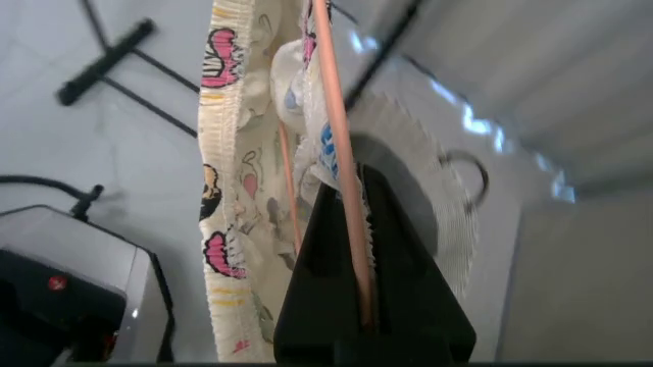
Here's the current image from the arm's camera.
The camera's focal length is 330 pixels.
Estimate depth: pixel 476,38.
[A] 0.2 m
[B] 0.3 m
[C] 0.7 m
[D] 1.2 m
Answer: D
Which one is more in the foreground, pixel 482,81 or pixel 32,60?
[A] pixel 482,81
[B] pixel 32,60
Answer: B
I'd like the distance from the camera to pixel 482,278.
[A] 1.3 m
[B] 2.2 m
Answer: A
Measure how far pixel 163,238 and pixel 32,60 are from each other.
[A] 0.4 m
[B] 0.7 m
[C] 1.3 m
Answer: B
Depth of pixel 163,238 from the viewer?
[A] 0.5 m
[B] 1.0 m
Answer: B
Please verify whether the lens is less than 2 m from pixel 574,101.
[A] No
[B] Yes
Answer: B
